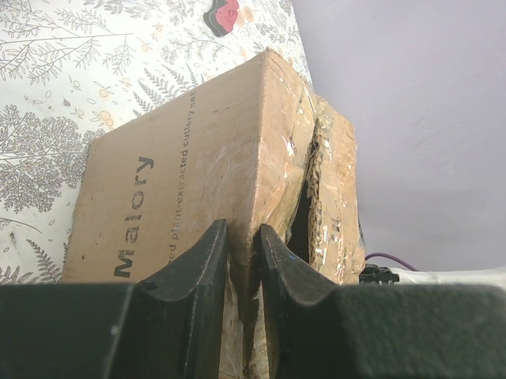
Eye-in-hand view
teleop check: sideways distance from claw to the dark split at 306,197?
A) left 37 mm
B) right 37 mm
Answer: B
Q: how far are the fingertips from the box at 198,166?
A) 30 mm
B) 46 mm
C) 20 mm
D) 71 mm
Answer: B
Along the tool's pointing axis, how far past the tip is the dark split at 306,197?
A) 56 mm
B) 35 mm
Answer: B
